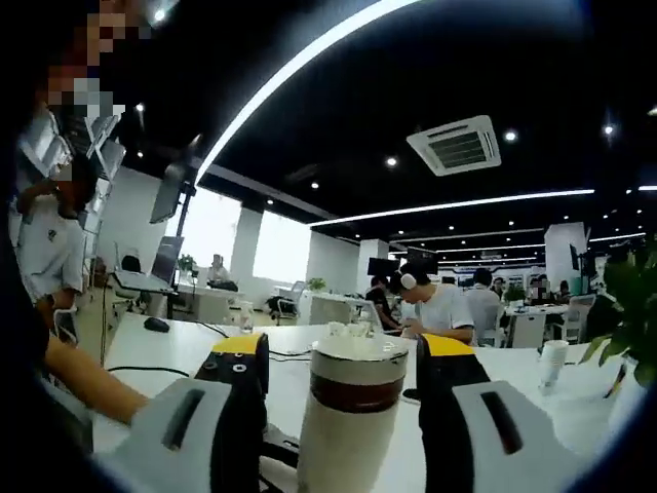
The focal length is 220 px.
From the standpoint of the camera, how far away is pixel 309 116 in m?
2.38

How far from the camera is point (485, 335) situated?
1.60 metres

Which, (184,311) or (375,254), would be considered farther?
(375,254)

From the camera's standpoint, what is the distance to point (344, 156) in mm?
3136

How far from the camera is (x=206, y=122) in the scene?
2.34 m

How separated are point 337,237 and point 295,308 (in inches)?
129.00

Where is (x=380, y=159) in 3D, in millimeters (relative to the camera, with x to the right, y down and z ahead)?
(621, -1205, 3071)

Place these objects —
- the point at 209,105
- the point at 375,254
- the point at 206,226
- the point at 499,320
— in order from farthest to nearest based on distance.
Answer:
1. the point at 375,254
2. the point at 206,226
3. the point at 209,105
4. the point at 499,320

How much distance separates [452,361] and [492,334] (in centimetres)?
225.5

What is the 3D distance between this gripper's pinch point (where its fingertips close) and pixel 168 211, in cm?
88.2

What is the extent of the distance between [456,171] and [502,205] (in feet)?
7.25

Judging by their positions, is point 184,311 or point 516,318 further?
point 184,311

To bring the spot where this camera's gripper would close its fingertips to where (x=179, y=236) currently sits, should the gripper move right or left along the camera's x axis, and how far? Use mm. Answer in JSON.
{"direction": "left", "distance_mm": 734}

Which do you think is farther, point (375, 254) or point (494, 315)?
point (375, 254)

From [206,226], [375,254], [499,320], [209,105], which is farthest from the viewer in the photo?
[375,254]

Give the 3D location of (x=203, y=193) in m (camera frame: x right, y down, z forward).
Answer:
(-2.894, -0.986, 3.908)

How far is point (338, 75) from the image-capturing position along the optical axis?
5.696 ft

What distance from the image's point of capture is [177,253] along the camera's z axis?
0.75 m

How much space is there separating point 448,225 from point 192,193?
17.449 feet

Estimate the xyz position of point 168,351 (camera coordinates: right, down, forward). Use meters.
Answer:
(-0.448, 0.295, 0.378)

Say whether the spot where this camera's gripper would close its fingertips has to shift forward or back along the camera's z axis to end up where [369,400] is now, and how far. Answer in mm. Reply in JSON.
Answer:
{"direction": "back", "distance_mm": 39}

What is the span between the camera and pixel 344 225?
5.53 metres

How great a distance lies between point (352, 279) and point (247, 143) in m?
4.53

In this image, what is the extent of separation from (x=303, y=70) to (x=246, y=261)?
388.1cm

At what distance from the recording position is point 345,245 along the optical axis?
244.98 inches

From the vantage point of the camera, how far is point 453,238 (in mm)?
5188

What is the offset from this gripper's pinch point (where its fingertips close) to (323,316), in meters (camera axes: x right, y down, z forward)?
(-0.277, 1.291, 3.482)
